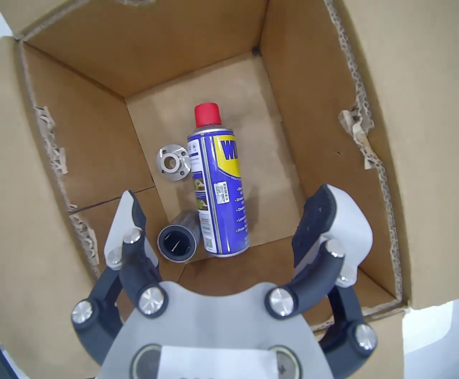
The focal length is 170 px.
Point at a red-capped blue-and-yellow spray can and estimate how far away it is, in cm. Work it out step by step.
Location: (218, 190)
Opposite edges: (205, 103), (229, 256)
Size in the image = sqrt((229 - 205)^2 + (256 - 103)^2) = 155 px
Actual size ≈ 19.1 cm
Distance from the camera = focal length * actual size / size in the image = 170 * 19.1 / 155 = 20.9 cm
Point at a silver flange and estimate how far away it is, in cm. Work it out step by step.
Location: (172, 162)
Opposite edges: (170, 144), (175, 181)
Size in the image = sqrt((175 - 170)^2 + (181 - 144)^2) = 37 px
Actual size ≈ 5.6 cm
Distance from the camera = focal length * actual size / size in the image = 170 * 5.6 / 37 = 25.7 cm
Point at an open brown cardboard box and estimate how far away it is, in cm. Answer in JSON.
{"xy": [89, 136], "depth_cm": 17.5}
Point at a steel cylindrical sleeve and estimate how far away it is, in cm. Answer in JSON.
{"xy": [179, 241], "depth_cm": 22.5}
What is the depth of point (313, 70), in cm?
13.8
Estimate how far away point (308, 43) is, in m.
0.131
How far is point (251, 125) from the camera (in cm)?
25.4
